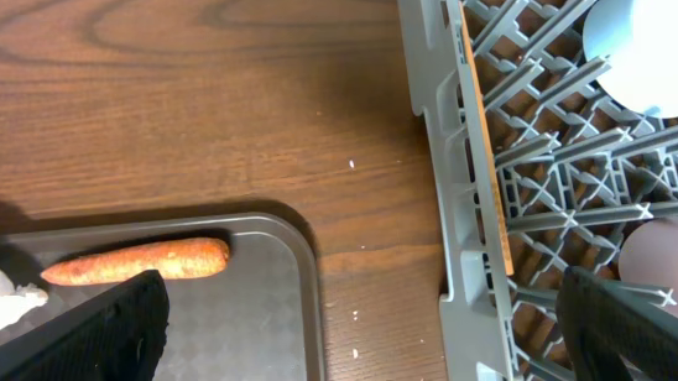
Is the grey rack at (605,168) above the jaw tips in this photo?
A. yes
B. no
A
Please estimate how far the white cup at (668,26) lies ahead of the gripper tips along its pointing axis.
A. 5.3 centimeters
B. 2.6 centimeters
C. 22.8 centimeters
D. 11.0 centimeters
C
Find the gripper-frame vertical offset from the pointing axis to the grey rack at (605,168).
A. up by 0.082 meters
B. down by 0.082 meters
B
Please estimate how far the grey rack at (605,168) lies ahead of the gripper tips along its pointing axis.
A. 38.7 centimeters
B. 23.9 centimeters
B
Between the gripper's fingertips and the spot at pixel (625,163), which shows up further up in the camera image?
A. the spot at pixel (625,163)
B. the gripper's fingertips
A
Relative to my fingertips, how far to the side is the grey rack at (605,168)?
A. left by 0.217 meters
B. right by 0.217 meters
B
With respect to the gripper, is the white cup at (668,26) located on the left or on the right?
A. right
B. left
A
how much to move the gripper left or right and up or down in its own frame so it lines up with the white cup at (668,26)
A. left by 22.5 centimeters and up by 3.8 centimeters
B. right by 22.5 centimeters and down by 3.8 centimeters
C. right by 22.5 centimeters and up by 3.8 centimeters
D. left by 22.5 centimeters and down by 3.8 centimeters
C
